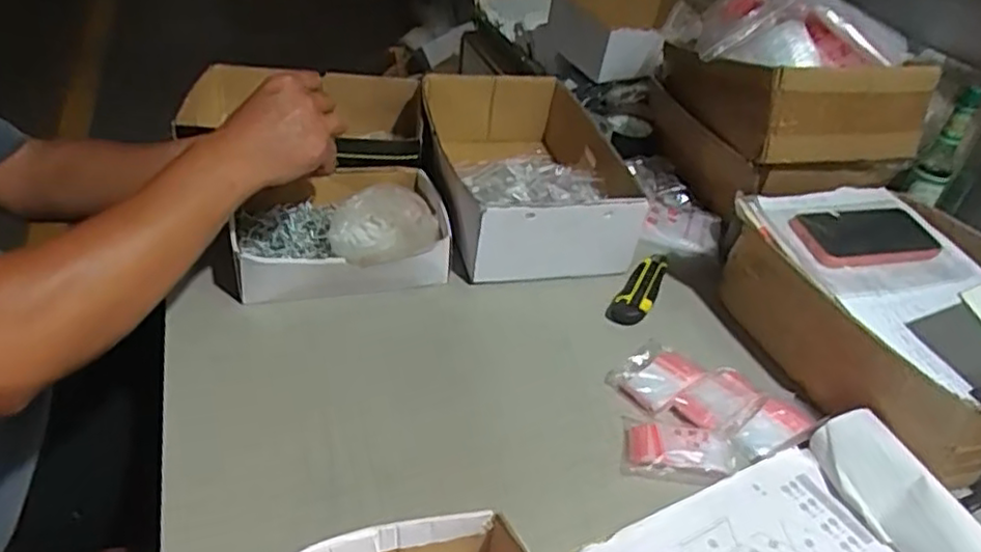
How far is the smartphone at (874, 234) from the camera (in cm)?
76.5
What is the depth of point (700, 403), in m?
0.679
